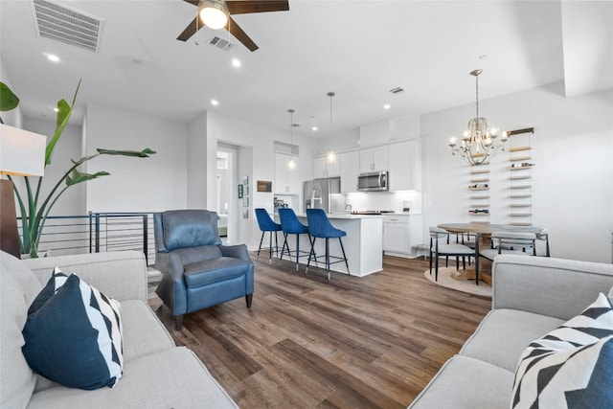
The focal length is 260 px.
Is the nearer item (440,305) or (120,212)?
(440,305)

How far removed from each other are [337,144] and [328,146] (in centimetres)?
35

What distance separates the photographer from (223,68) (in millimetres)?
3703

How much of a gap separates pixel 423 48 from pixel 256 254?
182 inches

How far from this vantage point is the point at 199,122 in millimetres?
5660

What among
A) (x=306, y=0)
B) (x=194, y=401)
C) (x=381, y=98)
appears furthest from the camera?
(x=381, y=98)

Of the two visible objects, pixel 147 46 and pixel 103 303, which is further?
pixel 147 46

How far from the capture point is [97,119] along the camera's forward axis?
16.3 ft

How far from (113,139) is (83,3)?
10.4 feet

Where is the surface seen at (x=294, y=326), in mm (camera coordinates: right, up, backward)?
(-106, -1074, -2285)

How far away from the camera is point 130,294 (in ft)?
5.27

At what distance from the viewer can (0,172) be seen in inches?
58.1

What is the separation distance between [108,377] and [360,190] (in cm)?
579

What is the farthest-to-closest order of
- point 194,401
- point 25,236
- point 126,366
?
point 25,236, point 126,366, point 194,401

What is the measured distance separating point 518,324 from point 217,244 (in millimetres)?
2603

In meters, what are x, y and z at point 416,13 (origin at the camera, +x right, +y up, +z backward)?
(1.12, 1.94, -2.63)

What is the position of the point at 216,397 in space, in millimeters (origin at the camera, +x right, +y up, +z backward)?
(-288, -618, -831)

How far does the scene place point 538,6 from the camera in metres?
2.53

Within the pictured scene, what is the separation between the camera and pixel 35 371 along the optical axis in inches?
32.1

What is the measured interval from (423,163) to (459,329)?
4.11m

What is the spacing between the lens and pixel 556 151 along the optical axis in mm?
4168

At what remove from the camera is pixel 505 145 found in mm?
4621

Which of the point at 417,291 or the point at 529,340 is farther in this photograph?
the point at 417,291
